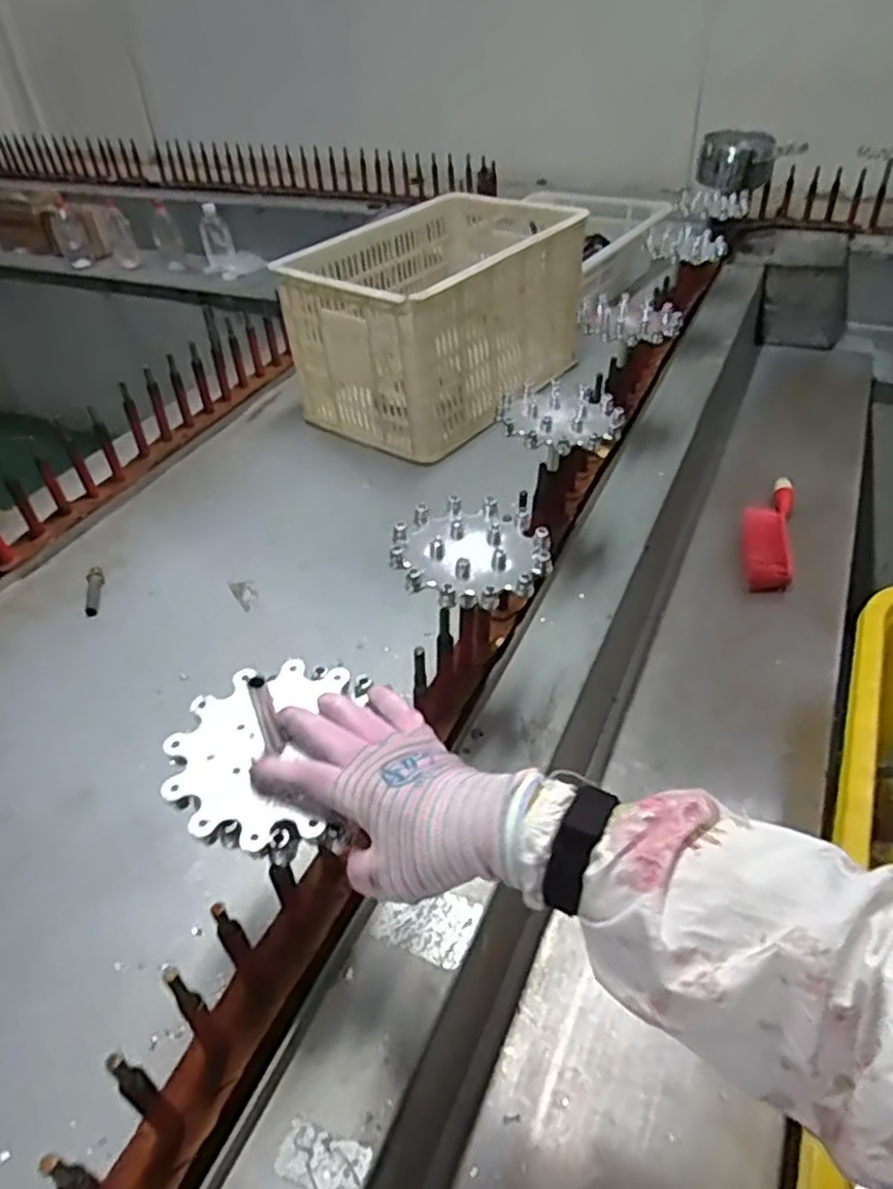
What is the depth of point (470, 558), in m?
0.687
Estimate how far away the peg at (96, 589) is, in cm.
94.9
